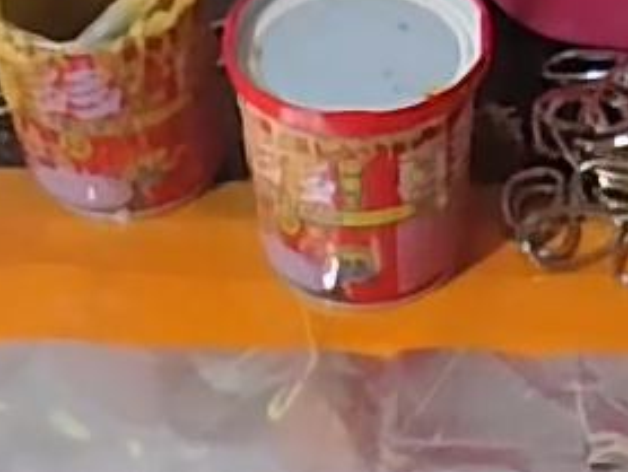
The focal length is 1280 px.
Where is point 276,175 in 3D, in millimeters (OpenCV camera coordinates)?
(-10, -16, 350)

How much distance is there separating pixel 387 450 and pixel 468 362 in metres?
0.04

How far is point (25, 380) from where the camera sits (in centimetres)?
36.5

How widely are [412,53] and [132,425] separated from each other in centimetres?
12.7

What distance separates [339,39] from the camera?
35.5cm

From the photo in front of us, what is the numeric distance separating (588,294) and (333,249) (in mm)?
78

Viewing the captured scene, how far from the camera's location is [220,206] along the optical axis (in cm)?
41.3

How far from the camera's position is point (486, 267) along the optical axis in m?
0.38

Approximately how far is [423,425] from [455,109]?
3.38 inches

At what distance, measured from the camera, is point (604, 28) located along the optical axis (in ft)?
1.44

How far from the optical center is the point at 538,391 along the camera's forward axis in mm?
350

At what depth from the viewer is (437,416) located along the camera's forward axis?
1.142 feet

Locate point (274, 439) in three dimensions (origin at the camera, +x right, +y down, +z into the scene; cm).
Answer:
(-1.1, 5.5, 34.5)

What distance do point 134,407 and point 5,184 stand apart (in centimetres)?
10.3

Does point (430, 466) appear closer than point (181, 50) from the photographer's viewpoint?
Yes

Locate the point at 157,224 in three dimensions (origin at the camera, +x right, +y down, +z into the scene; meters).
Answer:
(-0.049, -0.003, 0.408)

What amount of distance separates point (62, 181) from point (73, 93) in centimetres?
4.5

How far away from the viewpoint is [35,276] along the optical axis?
0.39 metres

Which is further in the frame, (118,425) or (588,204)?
(588,204)

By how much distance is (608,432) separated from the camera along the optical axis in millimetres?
338

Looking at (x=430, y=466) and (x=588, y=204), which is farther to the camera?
(x=588, y=204)
